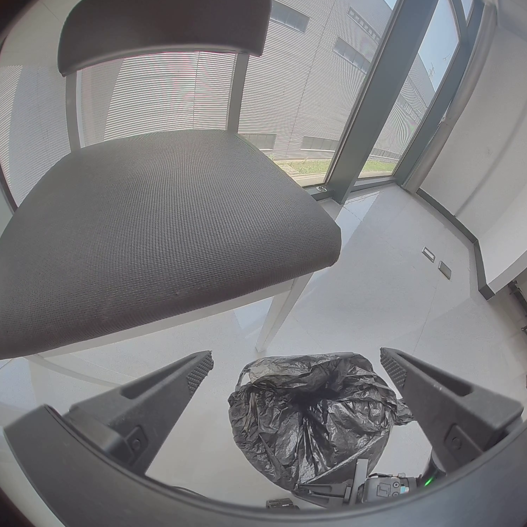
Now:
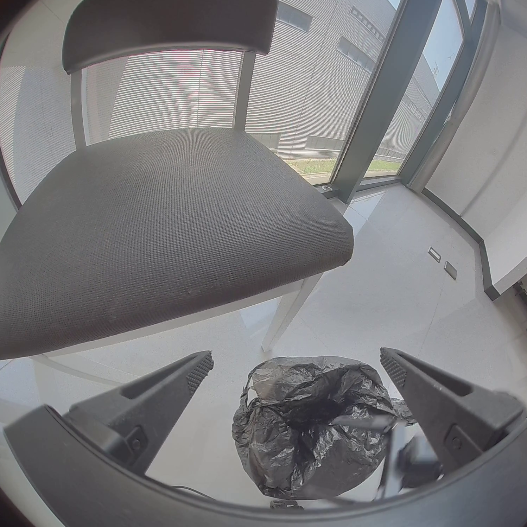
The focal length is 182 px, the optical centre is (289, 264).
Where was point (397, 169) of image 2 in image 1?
[391, 169]
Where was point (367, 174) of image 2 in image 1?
[361, 174]
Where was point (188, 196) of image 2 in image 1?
[178, 199]
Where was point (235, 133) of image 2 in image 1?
[228, 136]
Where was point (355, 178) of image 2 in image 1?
[349, 179]
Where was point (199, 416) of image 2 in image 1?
[194, 416]
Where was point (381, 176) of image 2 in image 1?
[376, 176]
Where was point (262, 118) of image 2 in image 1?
[258, 119]
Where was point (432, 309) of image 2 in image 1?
[426, 308]
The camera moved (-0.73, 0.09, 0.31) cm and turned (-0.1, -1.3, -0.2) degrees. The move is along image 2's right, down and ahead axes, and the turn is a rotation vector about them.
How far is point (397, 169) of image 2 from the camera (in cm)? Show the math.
Match in image 1: (391, 169)
Lens distortion: too large to triangulate
Depth by eye ≈ 181.2 cm
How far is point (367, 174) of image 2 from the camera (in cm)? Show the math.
Match in image 1: (361, 174)
Lens distortion: too large to triangulate
Depth by eye ≈ 143.3 cm
